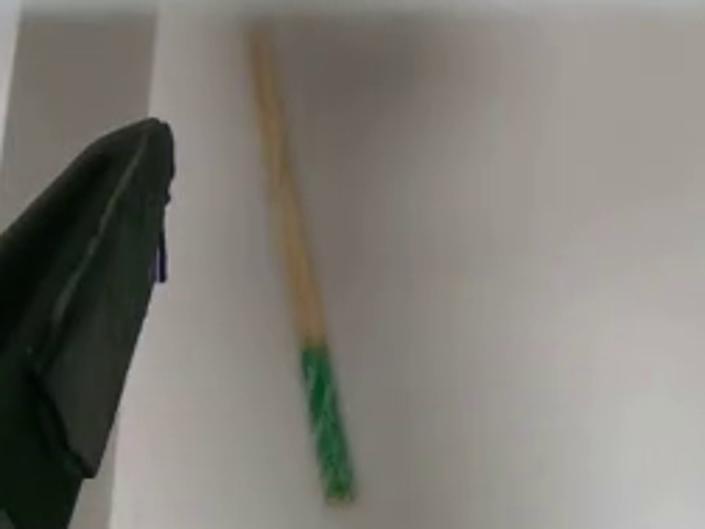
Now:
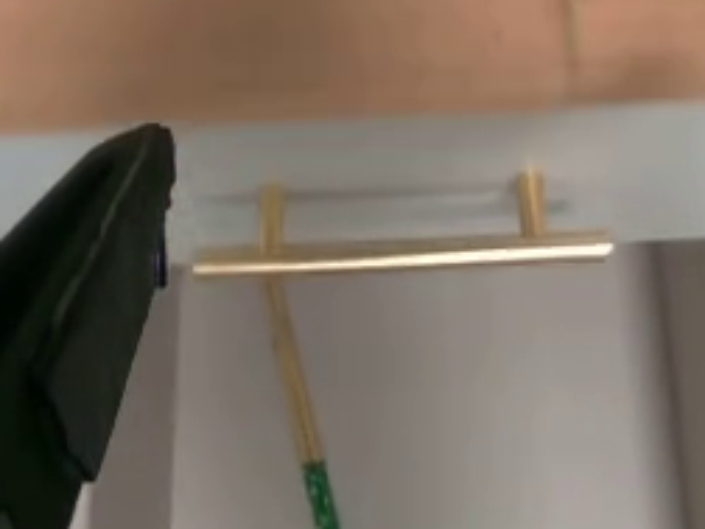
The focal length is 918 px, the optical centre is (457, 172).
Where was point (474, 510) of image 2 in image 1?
[524, 422]
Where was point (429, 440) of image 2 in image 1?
[467, 327]
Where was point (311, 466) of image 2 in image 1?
[310, 349]
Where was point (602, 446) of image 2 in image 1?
[702, 345]
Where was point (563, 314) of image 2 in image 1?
[655, 170]
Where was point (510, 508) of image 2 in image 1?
[573, 421]
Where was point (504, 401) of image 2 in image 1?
[571, 280]
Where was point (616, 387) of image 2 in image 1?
out of view
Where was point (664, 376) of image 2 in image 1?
out of view
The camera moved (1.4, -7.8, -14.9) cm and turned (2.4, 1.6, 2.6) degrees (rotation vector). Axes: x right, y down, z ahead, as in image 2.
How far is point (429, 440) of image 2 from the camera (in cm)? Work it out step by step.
Match in image 1: (467, 327)
Lens distortion: small
Without the rotation = (467, 327) rotated by (-2.4, -1.6, -2.6) degrees = (449, 367)
Shift in y = 367 - 440 = -73 px
Pixels from centre = 367 - 172 = 195 px
Depth = (focal length * move down - pixels from centre * move ahead) / shift = (918 * (-7.8) - 195 * (-14.9)) / (-73) = (-7160.4 - (-2905.5)) / (-73) = -4254.9 / (-73) = 58.3 cm
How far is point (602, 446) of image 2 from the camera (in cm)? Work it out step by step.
Match in image 1: (702, 345)
Lens distortion: small
Without the rotation = (702, 345) rotated by (-2.4, -1.6, -2.6) degrees = (685, 373)
Shift in x = 685 - 602 = 83 px
Pixels from centre = 685 - 457 = 228 px
Depth = (focal length * move right - pixels from centre * move ahead) / shift = (918 * 1.4 - 228 * (-14.9)) / 83 = (1285.2 - (-3397.2)) / 83 = 4682.4 / 83 = 56.4 cm
